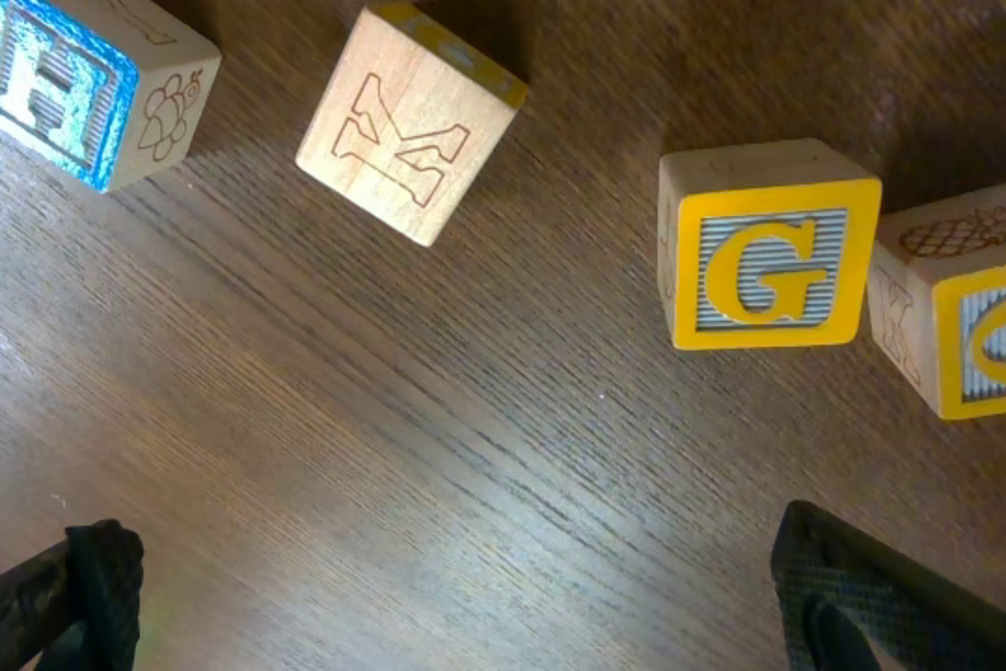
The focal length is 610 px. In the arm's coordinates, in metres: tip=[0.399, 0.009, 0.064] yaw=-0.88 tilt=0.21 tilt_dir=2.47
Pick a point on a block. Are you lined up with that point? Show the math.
Block: at (420, 105)
Going straight down, the gripper lands at: (491, 339)
Offset right in the picture ≈ -0.012 m
Offset up in the picture ≈ 0.061 m
Picture right, in the arm's axes = (cos(yaw), sin(yaw)) = (cos(-0.88), sin(-0.88)) = (0.637, -0.771)
Picture up, in the arm's axes = (-sin(yaw), cos(yaw)) = (0.771, 0.637)
Move = offset right × picture right + offset up × picture up = -0.012 × (0.637, -0.771) + 0.061 × (0.771, 0.637) = (0.039, 0.048) m
New position = tip + move = (0.399, 0.009) + (0.039, 0.048) = (0.438, 0.057) m
Distance to move = √(0.039² + 0.048²) = 0.062 m
Lined up (within 0.02 m)? 0.062 ≥ 0.02, so no
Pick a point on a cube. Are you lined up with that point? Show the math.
Cube: at (952, 258)
Going straight down, the gripper lands at: (491, 339)
Offset right in the picture ≈ 0.082 m
Offset up in the picture ≈ 0.039 m
Picture right, in the arm's axes = (cos(yaw), sin(yaw)) = (cos(-0.88), sin(-0.88)) = (0.637, -0.771)
Picture up, in the arm's axes = (-sin(yaw), cos(yaw)) = (0.771, 0.637)
Move = offset right × picture right + offset up × picture up = 0.082 × (0.637, -0.771) + 0.039 × (0.771, 0.637) = (0.082, -0.038) m
New position = tip + move = (0.399, 0.009) + (0.082, -0.038) = (0.481, -0.029) m
Distance to move = √(0.082² + (-0.038)²) = 0.090 m
Lined up (within 0.02 m)? 0.090 ≥ 0.02, so no
